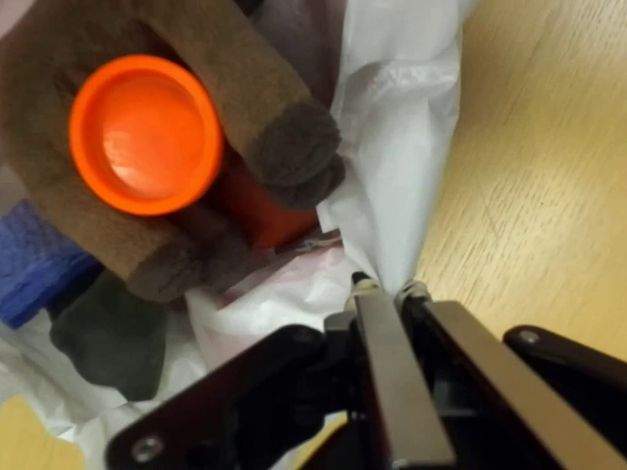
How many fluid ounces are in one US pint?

There are 16 US fluid ounces in one US pint.

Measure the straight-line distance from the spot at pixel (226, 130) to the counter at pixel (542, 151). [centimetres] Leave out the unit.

18.7

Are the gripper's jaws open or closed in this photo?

Closed on the white plastic

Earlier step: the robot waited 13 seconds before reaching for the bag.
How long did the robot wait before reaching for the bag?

13 seconds

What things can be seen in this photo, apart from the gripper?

White plastic bag, brown plush item, round orange object, blue item, dark green item, wooden surface

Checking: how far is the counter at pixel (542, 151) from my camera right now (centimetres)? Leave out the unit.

26.6

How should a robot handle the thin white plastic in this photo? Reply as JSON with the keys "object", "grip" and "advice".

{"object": "white plastic bag", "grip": "firm pinch on the edge", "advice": "pull slowly so it doesn't tear or spill what is inside"}

